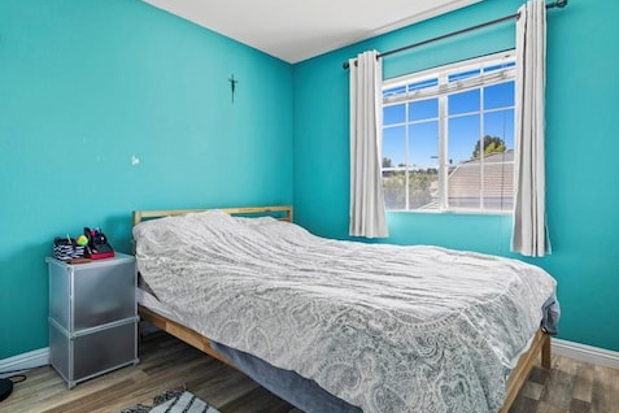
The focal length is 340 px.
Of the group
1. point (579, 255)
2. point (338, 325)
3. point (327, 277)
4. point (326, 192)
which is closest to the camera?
point (338, 325)

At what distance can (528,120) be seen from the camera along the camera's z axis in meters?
2.64

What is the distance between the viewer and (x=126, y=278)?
84.9 inches

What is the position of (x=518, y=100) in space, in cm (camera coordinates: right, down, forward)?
(155, -79, 269)

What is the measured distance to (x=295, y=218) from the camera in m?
4.24

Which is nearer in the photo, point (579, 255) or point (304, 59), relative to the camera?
point (579, 255)

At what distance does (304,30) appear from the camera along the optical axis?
3327mm

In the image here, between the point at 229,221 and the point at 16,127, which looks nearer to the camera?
the point at 16,127

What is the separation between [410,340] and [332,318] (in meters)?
0.29

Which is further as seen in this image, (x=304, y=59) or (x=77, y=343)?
(x=304, y=59)

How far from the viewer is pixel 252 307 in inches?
62.1

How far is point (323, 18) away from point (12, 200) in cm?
285

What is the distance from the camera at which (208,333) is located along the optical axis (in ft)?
5.79

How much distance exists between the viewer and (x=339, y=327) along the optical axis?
50.5 inches

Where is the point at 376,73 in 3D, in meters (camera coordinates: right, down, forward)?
(0.65, -1.31, 3.40)

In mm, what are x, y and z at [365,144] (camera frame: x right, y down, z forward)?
(541, -619, 3465)

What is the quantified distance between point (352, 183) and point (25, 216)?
9.02 feet

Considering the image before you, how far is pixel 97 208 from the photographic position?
7.98ft

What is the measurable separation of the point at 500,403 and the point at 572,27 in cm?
264

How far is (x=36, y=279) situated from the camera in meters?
2.16

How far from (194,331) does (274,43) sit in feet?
9.75

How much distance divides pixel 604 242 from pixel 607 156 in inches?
22.9

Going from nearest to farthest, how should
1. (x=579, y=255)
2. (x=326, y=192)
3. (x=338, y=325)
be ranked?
(x=338, y=325) → (x=579, y=255) → (x=326, y=192)
